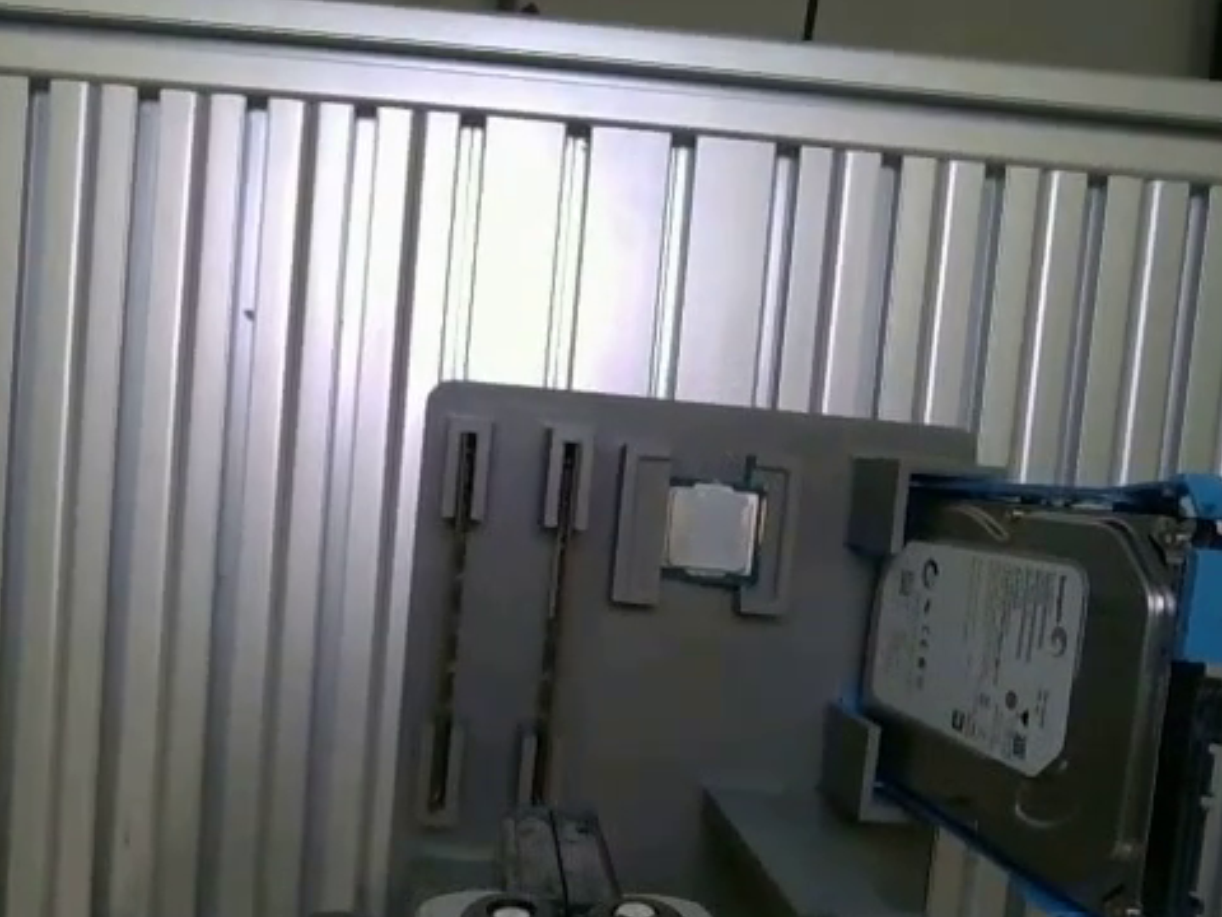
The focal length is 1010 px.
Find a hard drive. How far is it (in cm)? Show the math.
Pixel: (1055, 729)
Edges: (1018, 870), (1076, 506)
Size in pixels = sqrt((1076 - 1018)**2 + (870 - 506)**2) = 369 px
True size ~ 10.0 cm
Distance from the camera = focal length * true size / size in pixels = 1010 * 10.0 / 369 = 27.4 cm
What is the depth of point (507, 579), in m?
0.372
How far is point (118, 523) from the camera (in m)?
0.378
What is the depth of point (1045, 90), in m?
0.371
